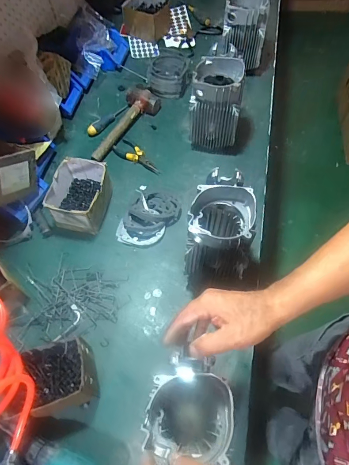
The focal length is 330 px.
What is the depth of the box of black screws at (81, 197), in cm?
78.4
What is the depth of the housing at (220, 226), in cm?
66.6
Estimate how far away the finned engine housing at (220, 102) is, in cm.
85.1
